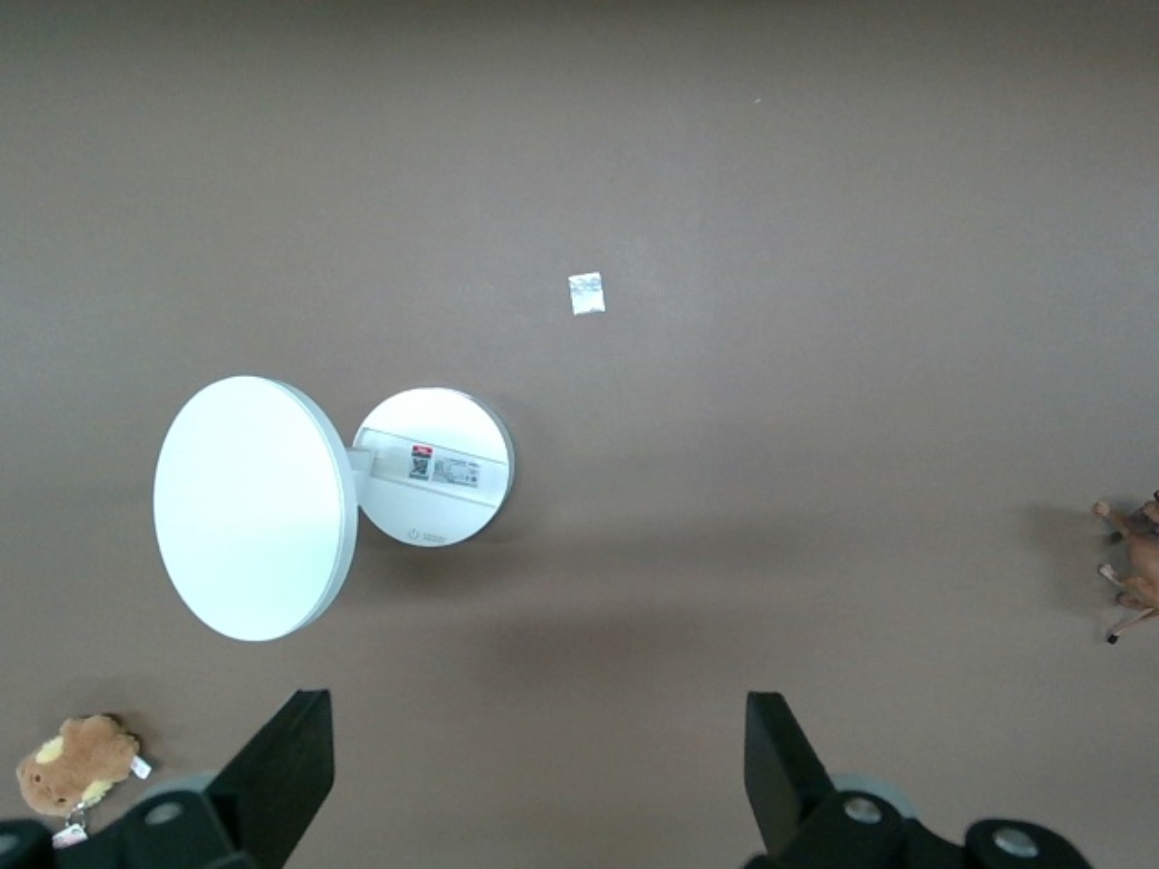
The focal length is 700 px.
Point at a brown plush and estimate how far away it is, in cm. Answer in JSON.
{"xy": [78, 766], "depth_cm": 54.0}
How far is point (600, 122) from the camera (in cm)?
53.2
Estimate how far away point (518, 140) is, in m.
0.534
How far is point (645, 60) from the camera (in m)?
0.528
